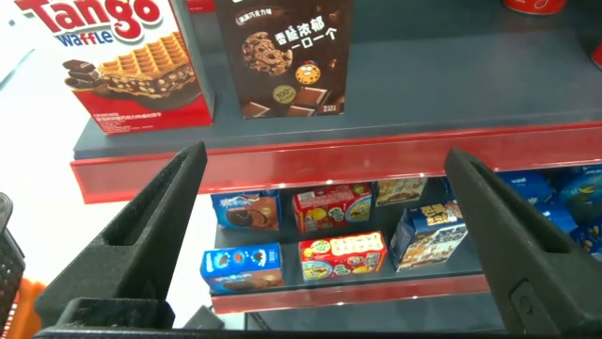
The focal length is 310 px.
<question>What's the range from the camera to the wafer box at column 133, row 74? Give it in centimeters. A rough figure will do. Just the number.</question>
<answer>21</answer>
